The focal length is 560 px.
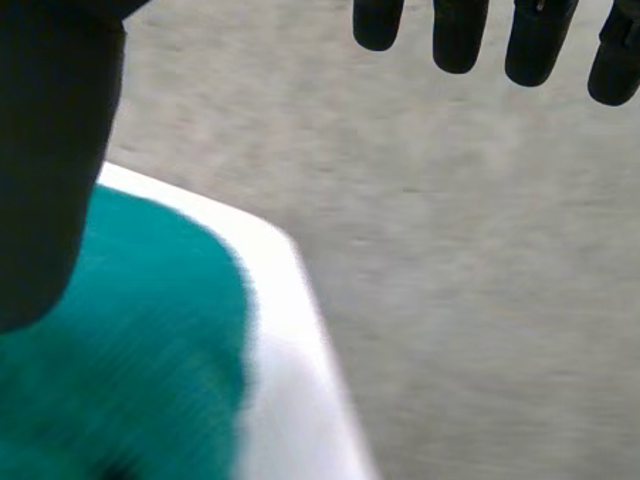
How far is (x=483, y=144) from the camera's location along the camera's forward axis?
1.837 ft

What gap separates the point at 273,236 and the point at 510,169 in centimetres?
25.7

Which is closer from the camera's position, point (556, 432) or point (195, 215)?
point (195, 215)

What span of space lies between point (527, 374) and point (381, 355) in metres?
0.196

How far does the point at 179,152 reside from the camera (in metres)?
0.517

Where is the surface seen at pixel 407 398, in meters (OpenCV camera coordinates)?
(0.106, 0.190, 0.656)

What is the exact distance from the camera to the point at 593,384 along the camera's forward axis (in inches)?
27.41

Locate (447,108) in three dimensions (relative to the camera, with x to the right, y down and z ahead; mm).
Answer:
(124, -126, 542)

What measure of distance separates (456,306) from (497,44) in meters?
0.275

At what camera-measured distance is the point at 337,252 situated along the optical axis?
57.5 cm

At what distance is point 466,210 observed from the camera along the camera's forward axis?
58.3 centimetres

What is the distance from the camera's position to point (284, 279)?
414mm

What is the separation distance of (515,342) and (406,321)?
0.479ft

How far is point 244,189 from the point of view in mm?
538

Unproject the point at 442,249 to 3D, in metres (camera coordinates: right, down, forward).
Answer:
(0.131, 0.010, 0.594)

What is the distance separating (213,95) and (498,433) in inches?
21.02

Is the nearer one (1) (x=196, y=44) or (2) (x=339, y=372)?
(1) (x=196, y=44)

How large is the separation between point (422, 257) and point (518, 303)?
0.139m

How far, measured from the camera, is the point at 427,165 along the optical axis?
0.559 meters

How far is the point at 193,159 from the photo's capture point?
0.521 metres

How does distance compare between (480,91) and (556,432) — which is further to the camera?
(556,432)
